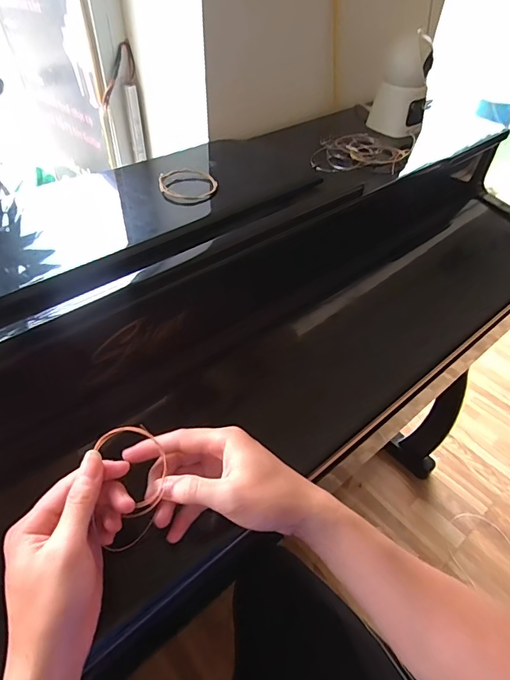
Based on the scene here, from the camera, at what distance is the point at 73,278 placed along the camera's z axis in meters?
0.40

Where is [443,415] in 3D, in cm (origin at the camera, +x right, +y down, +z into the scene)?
(50.6, 20.3, 114.4)

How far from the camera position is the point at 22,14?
4.356 ft

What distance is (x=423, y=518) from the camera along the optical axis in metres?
1.15

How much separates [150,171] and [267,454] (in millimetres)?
636

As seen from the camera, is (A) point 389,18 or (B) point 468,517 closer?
(A) point 389,18

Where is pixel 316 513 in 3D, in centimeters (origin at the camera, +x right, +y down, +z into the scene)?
(4.7, 13.4, 32.8)

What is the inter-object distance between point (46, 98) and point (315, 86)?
49.10 inches

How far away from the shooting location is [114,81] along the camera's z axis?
683 millimetres

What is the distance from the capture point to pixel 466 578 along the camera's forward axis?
105.9cm

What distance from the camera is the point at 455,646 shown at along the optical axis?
320mm

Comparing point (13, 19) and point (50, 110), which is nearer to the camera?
point (13, 19)

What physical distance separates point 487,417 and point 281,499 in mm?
1284

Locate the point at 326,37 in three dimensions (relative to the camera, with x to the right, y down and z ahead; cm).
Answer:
(11.1, -46.8, 66.0)

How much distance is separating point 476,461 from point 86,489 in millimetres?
1257

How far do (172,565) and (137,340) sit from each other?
21.1cm

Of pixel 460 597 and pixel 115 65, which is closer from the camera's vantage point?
pixel 460 597

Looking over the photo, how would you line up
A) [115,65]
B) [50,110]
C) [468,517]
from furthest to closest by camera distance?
[50,110] → [468,517] → [115,65]

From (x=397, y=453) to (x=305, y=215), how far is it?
91.5 centimetres

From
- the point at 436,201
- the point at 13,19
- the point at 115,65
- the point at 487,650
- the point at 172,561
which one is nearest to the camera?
the point at 487,650

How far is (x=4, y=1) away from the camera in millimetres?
1292

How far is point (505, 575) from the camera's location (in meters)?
1.06

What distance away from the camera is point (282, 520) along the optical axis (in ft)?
1.05
